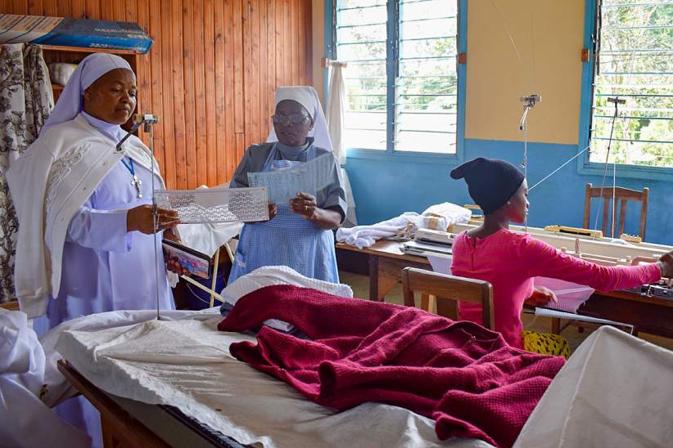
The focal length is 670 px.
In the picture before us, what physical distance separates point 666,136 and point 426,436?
389 cm

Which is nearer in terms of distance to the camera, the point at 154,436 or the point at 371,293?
the point at 154,436

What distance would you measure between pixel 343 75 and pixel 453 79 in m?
1.07

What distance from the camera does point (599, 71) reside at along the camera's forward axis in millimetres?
4585

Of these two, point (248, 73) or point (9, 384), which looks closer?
point (9, 384)

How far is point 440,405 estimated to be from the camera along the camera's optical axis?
1.19 metres

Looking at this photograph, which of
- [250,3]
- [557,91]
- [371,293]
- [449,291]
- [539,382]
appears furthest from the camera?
[250,3]

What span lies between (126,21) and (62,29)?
0.64 metres

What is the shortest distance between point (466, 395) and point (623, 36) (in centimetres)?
398

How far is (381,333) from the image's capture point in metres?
1.56

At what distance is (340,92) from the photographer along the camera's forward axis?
19.3 feet

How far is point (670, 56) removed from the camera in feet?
14.0

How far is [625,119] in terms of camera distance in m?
4.53

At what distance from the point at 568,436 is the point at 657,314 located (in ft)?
6.24

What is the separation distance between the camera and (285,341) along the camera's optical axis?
155 cm

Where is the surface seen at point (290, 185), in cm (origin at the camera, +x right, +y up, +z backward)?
(-19, 16, -275)

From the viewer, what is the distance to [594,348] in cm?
106

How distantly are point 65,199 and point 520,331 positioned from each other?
1.70m

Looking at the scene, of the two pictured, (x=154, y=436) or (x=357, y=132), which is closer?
(x=154, y=436)

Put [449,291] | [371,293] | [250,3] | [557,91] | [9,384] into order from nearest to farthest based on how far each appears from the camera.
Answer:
[9,384] → [449,291] → [371,293] → [557,91] → [250,3]

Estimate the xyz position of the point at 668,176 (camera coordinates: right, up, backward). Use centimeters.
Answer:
(217, 31, -435)

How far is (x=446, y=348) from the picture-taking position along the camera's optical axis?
1455 mm

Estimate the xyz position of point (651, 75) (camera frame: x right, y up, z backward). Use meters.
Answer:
(2.06, 0.97, -4.35)
